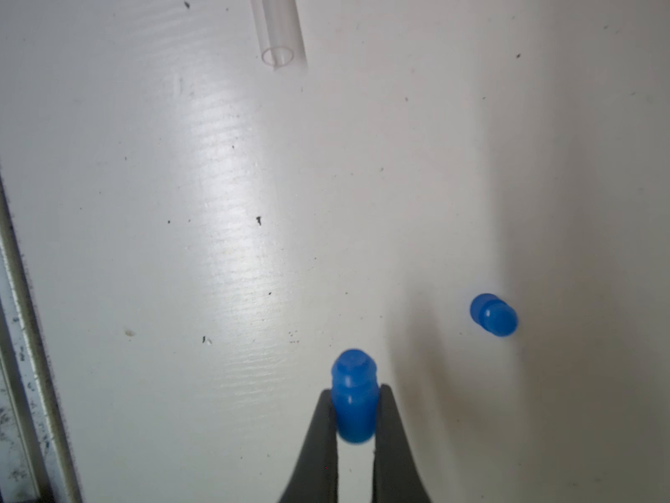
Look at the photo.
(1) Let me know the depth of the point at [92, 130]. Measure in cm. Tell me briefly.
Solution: The depth at the point at [92, 130] is 14.5cm.
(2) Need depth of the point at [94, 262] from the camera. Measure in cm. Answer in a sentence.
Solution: The point at [94, 262] has a depth from the camera of 15.3cm.
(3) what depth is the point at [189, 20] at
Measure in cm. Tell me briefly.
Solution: The point at [189, 20] sits 13.6cm from the camera.
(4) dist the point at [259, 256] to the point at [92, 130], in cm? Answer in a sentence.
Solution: In the real scene, the point at [259, 256] and the point at [92, 130] are separated by 10.1cm, point to point.
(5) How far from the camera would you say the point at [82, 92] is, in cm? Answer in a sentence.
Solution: The estimated depth of the point at [82, 92] from the camera is 14.4cm.
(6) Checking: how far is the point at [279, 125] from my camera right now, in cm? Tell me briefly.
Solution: The point at [279, 125] appears at a camera distance of 13.9cm.
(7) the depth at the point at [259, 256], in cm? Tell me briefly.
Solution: The point at [259, 256] appears at a camera distance of 14.6cm.
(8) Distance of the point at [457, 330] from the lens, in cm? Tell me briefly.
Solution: The point at [457, 330] is at a depth of 14.3cm.
